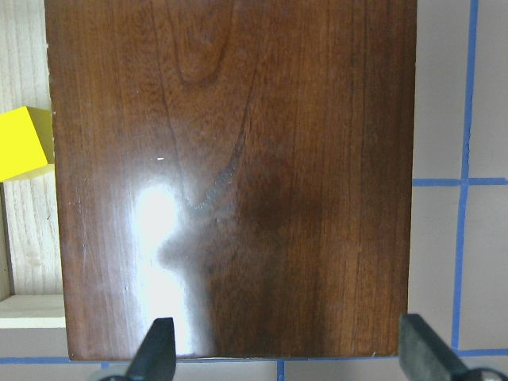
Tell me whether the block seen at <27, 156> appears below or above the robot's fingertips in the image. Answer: The block seen at <27, 156> appears above the robot's fingertips in the image.
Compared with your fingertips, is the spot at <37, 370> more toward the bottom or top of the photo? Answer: The spot at <37, 370> is nearer the bottom of the photo than the fingertips.
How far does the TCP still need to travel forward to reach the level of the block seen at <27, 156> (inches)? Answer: Approximately 5.8 in.
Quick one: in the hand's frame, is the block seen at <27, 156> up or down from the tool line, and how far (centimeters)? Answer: You'd move 7.0 cm up.
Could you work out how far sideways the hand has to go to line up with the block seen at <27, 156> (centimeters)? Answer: Close to 20.1 cm left.
